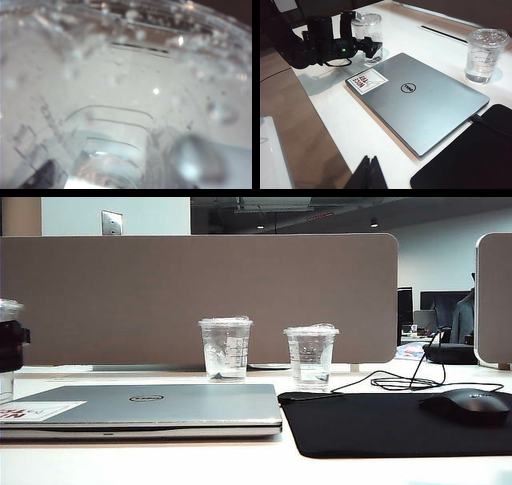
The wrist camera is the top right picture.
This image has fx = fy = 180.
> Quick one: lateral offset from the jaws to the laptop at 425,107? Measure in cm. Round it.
right 9
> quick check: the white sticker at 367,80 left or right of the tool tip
left
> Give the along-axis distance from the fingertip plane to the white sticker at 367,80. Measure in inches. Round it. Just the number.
16
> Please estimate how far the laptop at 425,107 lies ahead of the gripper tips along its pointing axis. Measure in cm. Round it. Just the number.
29
